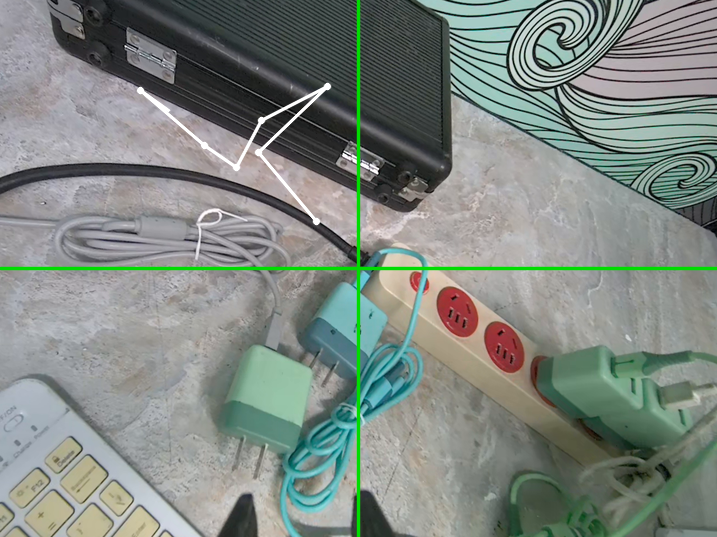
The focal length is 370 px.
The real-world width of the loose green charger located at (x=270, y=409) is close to 0.04 metres.
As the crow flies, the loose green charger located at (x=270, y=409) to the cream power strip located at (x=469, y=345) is 0.16 metres.
